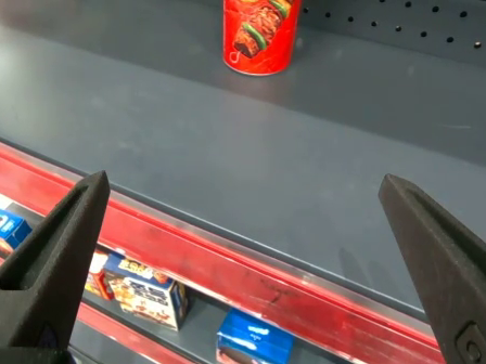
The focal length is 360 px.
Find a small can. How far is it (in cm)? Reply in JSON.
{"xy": [260, 21], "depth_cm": 28.9}
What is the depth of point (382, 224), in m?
0.22
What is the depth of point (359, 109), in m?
0.29
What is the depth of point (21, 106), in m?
0.29
